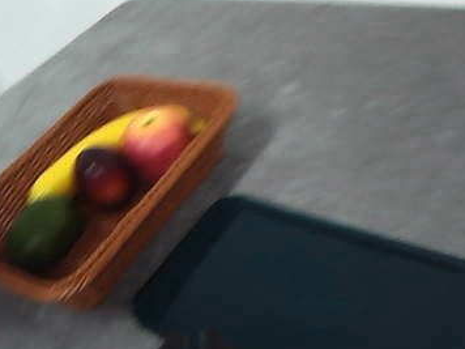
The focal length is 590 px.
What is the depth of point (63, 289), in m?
0.462
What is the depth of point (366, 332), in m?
0.423
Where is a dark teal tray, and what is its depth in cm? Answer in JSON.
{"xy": [376, 333], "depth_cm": 42.0}
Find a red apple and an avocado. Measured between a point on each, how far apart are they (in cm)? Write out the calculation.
Red apple: at (156, 137), depth ≈ 55.5 cm
Avocado: at (47, 226), depth ≈ 54.5 cm
Offset across the image ≈ 13.0 cm
Depth offset = 55.5 - 54.5 = 1.0 cm
Straight-line distance = √(offset across the image² + depth offset²) = √(13.0² + 1.0²) = 13.0 cm
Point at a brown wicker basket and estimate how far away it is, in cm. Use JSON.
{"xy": [82, 279], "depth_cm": 46.4}
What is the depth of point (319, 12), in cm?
78.7
